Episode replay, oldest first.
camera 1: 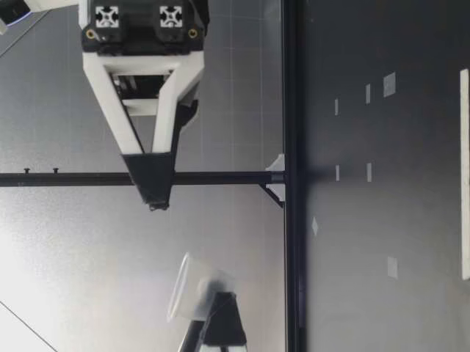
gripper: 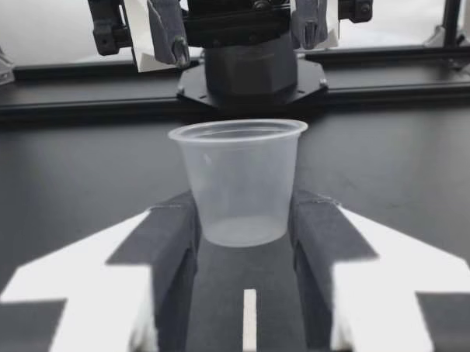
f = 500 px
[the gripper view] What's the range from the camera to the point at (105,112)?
0.653m
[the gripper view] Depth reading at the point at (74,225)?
0.442m
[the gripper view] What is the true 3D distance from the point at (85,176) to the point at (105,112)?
0.160m
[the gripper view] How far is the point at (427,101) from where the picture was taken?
0.609m
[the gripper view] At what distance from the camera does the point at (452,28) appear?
0.735m
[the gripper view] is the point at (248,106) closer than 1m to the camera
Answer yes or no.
Yes
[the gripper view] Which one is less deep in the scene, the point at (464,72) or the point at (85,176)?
The point at (85,176)
